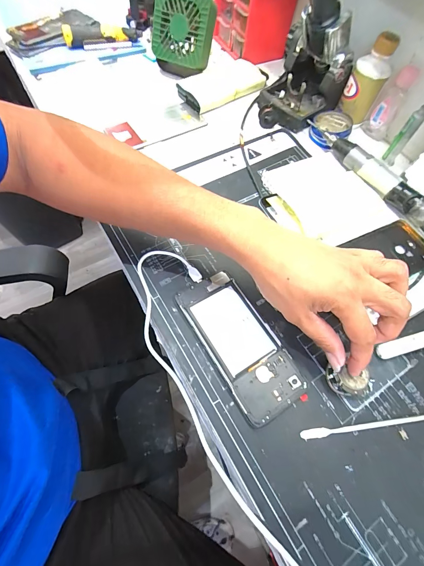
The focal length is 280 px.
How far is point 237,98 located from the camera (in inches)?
19.13

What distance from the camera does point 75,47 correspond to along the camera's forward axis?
19.62 inches

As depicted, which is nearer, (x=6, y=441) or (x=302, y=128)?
(x=6, y=441)

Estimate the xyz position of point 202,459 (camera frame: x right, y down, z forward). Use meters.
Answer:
(-0.030, 0.578, 0.905)

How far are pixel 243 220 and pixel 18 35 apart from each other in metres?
0.595

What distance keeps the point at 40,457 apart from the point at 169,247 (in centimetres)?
25.5

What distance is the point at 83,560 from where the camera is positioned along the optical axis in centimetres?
34.1

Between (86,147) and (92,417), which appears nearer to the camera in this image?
(86,147)

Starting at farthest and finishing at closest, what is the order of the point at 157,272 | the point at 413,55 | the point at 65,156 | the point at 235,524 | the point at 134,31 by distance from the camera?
the point at 235,524
the point at 134,31
the point at 413,55
the point at 157,272
the point at 65,156

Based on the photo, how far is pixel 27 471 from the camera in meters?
0.254

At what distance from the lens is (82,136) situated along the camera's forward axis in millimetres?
239

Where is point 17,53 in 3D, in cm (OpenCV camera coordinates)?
(-33.8, -40.0, 48.2)

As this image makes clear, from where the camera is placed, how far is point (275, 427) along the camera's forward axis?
26.4 cm

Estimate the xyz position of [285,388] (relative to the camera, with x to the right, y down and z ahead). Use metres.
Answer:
(0.073, 0.105, 0.274)

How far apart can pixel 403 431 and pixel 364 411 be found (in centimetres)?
3.7

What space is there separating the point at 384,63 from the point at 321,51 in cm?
8.9

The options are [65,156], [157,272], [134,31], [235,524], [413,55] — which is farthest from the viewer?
[235,524]

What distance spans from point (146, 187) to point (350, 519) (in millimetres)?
337

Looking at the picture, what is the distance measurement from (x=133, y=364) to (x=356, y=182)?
1.568 ft

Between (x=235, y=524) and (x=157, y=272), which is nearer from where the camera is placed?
(x=157, y=272)

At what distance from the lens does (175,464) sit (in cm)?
51.5

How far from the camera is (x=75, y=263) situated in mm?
1237

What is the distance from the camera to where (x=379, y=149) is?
47.4 centimetres
